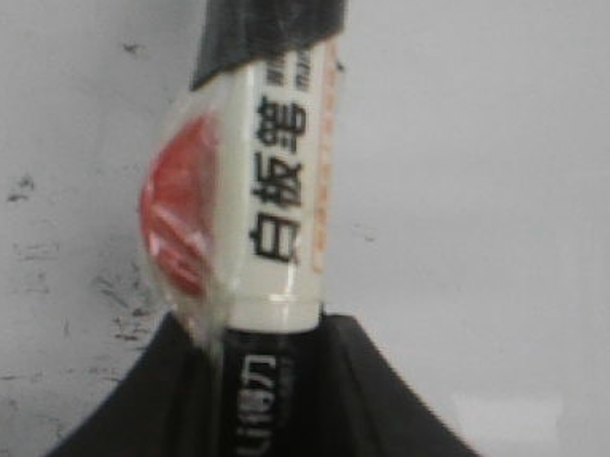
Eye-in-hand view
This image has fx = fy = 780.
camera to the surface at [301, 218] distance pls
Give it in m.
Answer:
About 0.105 m from the camera.
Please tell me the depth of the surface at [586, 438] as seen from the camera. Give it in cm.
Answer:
It's roughly 21.2 cm from the lens.
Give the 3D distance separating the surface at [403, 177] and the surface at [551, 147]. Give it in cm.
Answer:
Straight line: 3.4 cm.
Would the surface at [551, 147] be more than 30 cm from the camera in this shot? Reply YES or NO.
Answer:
NO
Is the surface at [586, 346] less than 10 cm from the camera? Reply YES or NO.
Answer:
NO
